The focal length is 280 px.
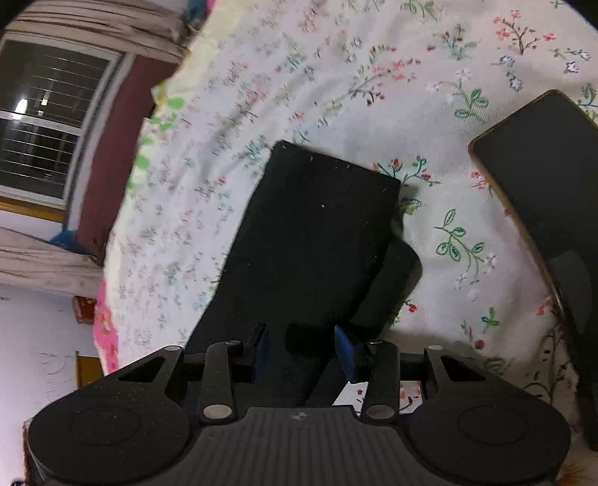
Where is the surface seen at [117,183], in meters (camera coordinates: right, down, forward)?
(-1.299, -0.572, 1.569)

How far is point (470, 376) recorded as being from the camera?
68 millimetres

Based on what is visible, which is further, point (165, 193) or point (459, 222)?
point (165, 193)

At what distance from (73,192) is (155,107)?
2.943ft

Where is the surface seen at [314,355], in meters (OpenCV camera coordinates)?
(0.006, 0.044, 0.129)

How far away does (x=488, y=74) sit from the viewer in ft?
0.296

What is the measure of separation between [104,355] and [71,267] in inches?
49.56

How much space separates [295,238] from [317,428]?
0.400 feet

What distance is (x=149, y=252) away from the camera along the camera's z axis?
0.468 meters

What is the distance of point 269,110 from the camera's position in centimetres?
24.1

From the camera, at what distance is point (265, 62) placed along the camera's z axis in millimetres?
266

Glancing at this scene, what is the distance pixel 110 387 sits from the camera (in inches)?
2.16

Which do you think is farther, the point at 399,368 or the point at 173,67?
the point at 173,67

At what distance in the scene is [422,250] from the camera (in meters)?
0.123

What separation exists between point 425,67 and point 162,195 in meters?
0.426

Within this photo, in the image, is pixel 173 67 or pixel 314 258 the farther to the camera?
pixel 173 67

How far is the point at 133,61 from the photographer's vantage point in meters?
1.187

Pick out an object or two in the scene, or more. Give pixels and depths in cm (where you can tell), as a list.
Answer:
- pants (317, 232): 15.3 cm
- window (37, 123)
- dark phone (542, 179)
